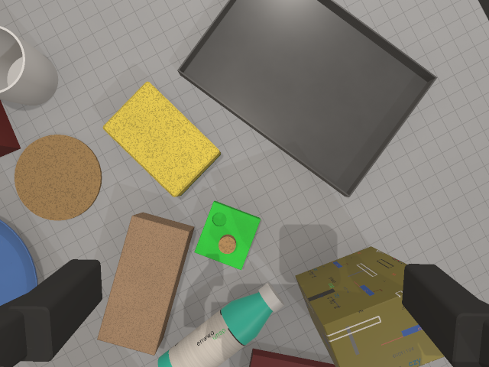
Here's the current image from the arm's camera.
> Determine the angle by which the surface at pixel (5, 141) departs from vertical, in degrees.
0°
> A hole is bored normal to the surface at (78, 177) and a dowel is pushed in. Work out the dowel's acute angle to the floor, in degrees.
90°
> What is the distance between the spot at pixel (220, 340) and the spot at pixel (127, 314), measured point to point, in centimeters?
10.1 centimetres
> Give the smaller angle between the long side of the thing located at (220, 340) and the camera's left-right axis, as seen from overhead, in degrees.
38°
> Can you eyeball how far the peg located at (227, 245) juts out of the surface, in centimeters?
1.8 centimetres
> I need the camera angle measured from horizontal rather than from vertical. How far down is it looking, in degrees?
90°
